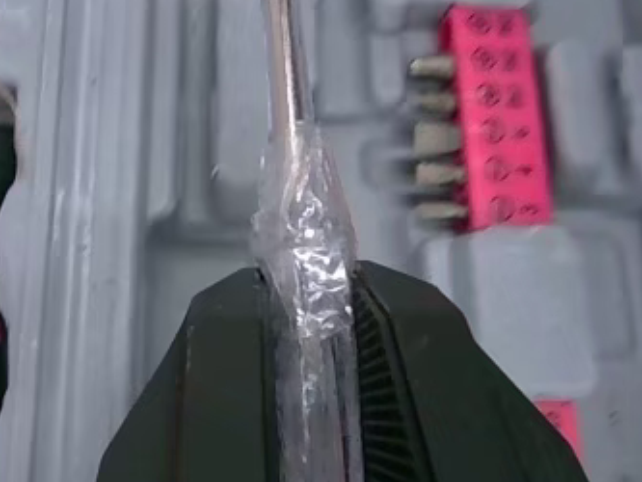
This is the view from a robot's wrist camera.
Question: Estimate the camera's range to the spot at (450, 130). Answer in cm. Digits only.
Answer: 14.8

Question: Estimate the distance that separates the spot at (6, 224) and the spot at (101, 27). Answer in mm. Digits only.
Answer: 41

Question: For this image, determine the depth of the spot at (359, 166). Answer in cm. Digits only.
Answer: 14.8

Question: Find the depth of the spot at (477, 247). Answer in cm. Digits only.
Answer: 13.8

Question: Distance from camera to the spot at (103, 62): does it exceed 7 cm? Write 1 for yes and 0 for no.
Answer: 1

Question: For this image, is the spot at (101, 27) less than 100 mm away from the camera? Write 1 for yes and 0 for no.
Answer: 0

